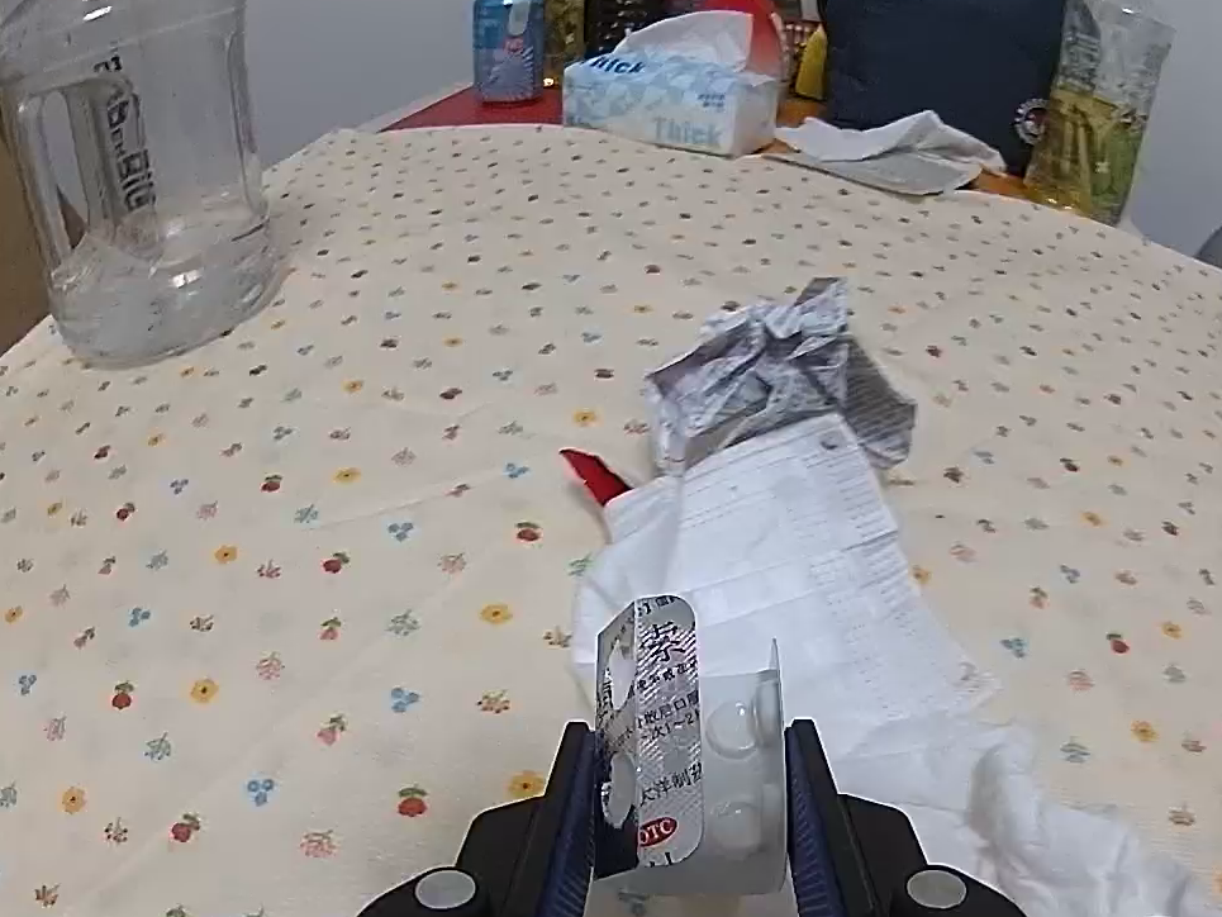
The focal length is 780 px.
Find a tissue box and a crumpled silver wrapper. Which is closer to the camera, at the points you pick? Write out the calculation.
Tissue box: pixel (674, 100), depth ≈ 46.8 cm
Crumpled silver wrapper: pixel (775, 373), depth ≈ 19.9 cm
Comparison: 19.9 < 46.8
Answer: crumpled silver wrapper
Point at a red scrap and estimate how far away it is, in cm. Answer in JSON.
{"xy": [588, 474], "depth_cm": 21.5}
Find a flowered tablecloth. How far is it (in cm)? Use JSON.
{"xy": [180, 626], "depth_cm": 18.3}
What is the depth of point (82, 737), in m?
0.15
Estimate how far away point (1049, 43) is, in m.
0.48
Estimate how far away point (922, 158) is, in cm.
55.1
